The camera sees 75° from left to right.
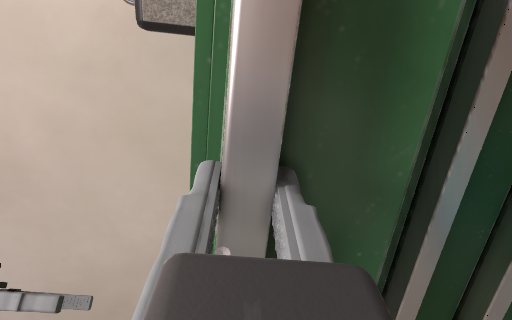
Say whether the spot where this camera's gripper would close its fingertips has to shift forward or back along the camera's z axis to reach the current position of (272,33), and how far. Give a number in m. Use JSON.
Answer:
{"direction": "back", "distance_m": 0.049}

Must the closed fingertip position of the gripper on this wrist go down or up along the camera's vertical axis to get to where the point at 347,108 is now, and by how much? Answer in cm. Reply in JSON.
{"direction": "up", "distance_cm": 3.5}

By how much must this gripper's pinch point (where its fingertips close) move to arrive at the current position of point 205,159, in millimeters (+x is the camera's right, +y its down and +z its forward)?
(-49, -10, 186)

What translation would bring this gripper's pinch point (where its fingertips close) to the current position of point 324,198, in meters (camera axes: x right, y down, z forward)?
(0.043, 0.012, 0.017)

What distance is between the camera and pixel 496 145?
35.6 cm

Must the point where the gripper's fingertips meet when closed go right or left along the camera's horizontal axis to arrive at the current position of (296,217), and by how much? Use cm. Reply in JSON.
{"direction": "right", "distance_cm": 2.0}

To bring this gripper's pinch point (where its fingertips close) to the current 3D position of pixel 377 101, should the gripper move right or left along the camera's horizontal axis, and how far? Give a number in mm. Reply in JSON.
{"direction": "right", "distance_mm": 65}

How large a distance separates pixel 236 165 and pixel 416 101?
0.097m

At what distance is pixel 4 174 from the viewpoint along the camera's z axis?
0.855 metres

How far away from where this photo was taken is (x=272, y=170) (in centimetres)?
14.0

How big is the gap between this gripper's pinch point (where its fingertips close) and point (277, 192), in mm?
30

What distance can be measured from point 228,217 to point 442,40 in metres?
0.128

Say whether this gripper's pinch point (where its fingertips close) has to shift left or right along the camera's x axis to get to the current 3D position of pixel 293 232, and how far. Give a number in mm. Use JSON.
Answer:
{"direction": "right", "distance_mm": 18}

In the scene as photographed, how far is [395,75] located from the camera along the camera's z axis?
160mm

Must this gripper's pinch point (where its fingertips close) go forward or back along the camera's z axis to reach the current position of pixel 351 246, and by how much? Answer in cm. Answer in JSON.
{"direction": "forward", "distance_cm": 2.9}

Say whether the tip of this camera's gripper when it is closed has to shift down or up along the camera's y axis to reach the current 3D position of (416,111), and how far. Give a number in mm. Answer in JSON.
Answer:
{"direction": "up", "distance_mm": 34}

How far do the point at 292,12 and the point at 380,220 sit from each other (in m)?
0.128

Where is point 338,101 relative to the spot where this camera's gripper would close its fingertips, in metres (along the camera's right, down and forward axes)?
(0.046, -0.038, -0.004)

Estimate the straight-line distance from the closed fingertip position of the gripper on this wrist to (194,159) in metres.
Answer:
0.195

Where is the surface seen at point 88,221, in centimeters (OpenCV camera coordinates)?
(-46.1, 16.9, 91.4)
